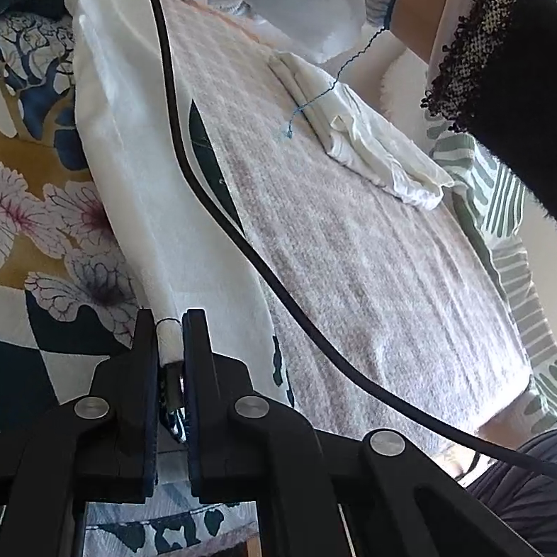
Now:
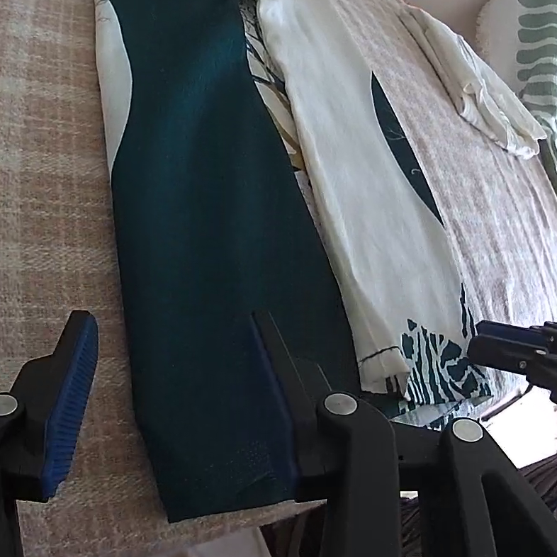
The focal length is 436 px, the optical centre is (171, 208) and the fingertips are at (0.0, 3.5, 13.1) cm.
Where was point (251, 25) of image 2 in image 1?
[15, 31]
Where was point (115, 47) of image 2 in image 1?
out of view
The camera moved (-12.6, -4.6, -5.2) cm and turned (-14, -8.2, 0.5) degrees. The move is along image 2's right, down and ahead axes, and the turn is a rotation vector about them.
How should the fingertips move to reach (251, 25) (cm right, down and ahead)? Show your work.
Match in image 1: (15, 31)
Lens distortion: too large to triangulate
Depth by eye ~ 28.3 cm
Right of the camera ~ 5.6 cm
Down from the camera ~ -12.9 cm
Offset = (right, down, depth) - fingertips = (5.6, -12.9, 28.3) - (0.0, 3.5, 13.1) = (5.6, -16.4, 15.2) cm
Is that point where the fingertips would close? no
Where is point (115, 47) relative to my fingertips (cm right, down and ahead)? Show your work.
Match in image 1: out of view, so can't triangulate
Depth by eye ~ 20.8 cm
Right of the camera ~ -2.9 cm
Down from the camera ~ -8.1 cm
Offset = (right, down, depth) - fingertips = (-2.9, -8.1, 20.8) - (0.0, 3.5, 13.1) = (-2.9, -11.6, 7.7) cm
Is that point where the fingertips would close? no
